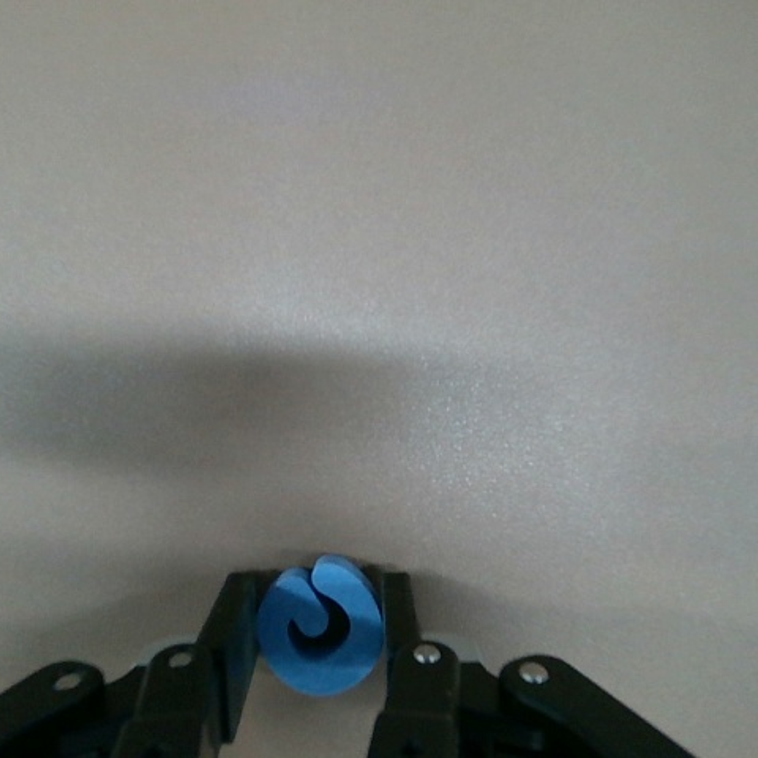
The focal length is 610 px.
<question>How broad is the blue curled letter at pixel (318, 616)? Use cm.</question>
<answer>3.0 centimetres</answer>
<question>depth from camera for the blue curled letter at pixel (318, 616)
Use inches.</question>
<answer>5.9 inches</answer>
